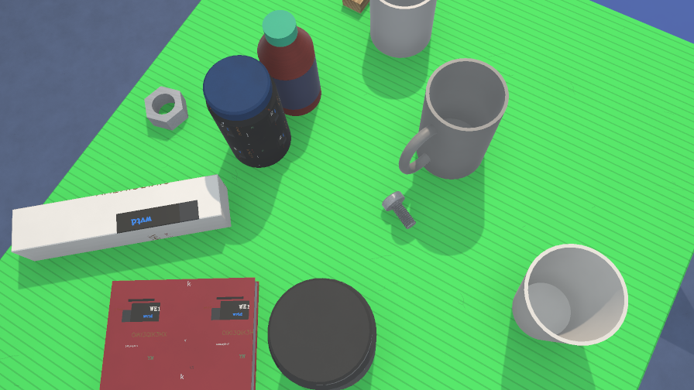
which is nearer, the spot at (x=641, y=323) or the spot at (x=61, y=167)
The spot at (x=641, y=323).
The nut at (x=161, y=100) or the cup at (x=571, y=296), which one's closer?
The cup.
Distance from the jar at (x=247, y=110) to the spot at (x=203, y=125) in inches?
~5.9 in.
What is the distance between the bolt at (x=398, y=208) and the cup at (x=571, y=296), measured point to point in inches?
~7.1 in.
How far does the camera sit from the jar at (x=247, y=110) in inches?
~19.2 in.
how about the bolt at (x=398, y=208), is it farther than 60 in from the camera
Yes or no?
No.
